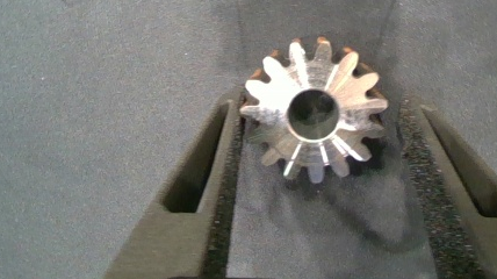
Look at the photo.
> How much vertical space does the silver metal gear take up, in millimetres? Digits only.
23
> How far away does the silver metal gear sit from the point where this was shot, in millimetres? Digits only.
120
